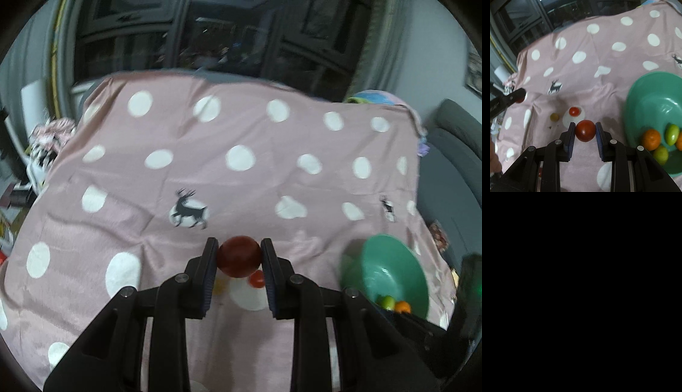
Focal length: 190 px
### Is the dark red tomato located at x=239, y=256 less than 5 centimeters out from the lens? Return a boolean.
false

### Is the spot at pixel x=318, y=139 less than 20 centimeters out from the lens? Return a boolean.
false

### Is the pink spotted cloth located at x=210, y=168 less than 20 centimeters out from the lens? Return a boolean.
false

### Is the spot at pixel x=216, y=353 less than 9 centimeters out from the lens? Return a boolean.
false

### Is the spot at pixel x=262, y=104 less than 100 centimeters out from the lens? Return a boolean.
true

